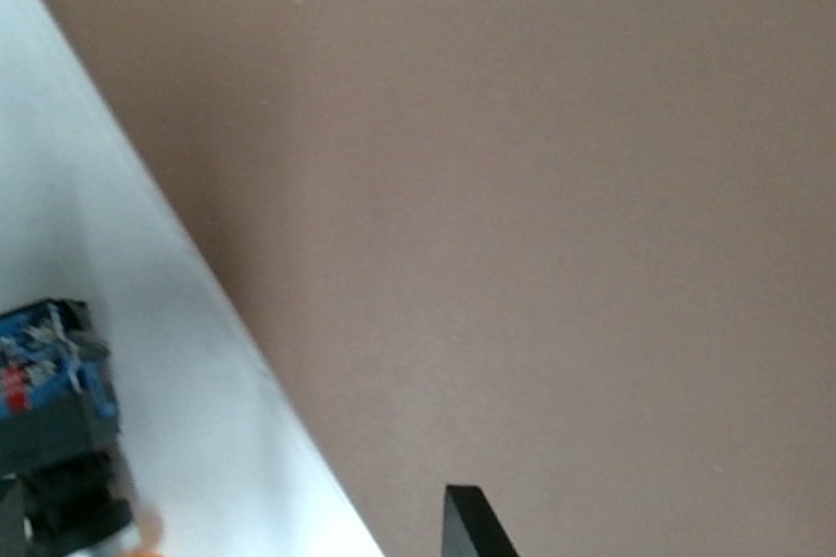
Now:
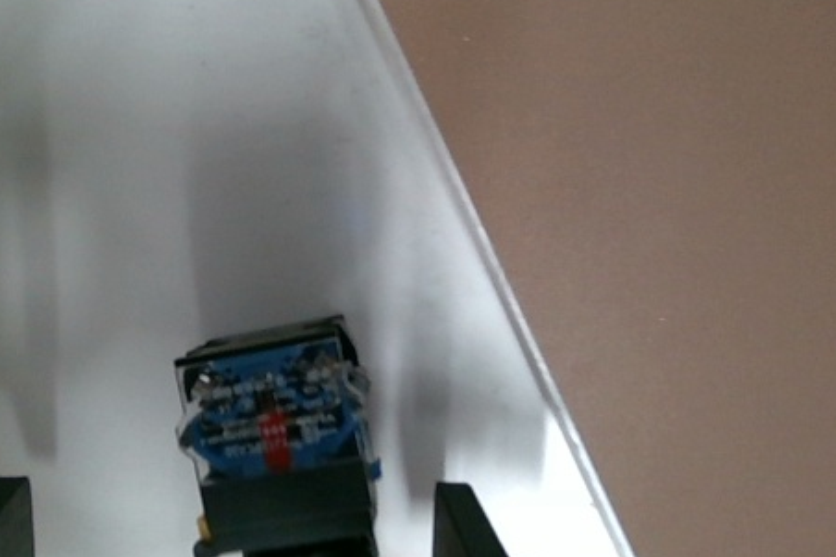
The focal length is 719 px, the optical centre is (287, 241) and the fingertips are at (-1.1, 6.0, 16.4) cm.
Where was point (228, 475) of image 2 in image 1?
out of view
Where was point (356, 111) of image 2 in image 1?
[77, 146]
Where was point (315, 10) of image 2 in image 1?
[38, 75]
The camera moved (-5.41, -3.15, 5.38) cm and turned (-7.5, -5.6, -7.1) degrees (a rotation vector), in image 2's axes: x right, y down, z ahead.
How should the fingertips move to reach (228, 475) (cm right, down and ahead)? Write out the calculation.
In image 1: out of view, so can't triangulate
Estimated depth ≈ 14.2 cm
Right of the camera = (x - centre x) * depth / focal length = (228 - 287) * 14.2 / 719 = -1.2 cm
Down from the camera = (y - centre y) * depth / focal length = (475 - 241) * 14.2 / 719 = 4.6 cm
Offset = (right, down, depth) - fingertips = (-1.2, 4.6, 14.2) - (-1.1, 6.0, 16.4) = (-0.1, -1.4, -2.2) cm
Between the fingers? maybe
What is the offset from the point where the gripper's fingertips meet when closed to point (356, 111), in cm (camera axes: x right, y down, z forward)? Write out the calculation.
In image 1: (77, 146)
Lens distortion: small
Without the rotation = (77, 146) rotated by (7.5, 5.6, 7.1) degrees = (166, 30)
Shift in x = 166 - 356 = -190 px
Pixels from centre = 166 - 287 = -121 px
Depth = (focal length * move right - pixels from centre * move ahead) / shift = (719 * (-5.41) - (-121) * 5.38) / (-190) = (-3889.79 - (-650.98)) / (-190) = -3238.81 / (-190) = 17.0 cm
Right of the camera = (x - centre x) * depth / focal length = (356 - 287) * 17.0 / 719 = 1.6 cm
Down from the camera = (y - centre y) * depth / focal length = (111 - 241) * 17.0 / 719 = -3.1 cm
Offset = (right, down, depth) - fingertips = (1.6, -3.1, 17.0) - (-1.1, 6.0, 16.4) = (2.7, -9.1, 0.6) cm
Between the fingers? no
